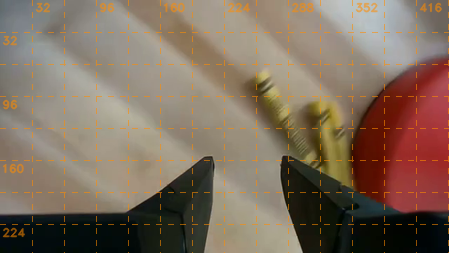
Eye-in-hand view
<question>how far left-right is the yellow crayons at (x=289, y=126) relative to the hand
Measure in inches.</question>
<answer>right: 1.2 inches</answer>
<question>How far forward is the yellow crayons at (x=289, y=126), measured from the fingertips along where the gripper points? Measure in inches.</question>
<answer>1.9 inches</answer>
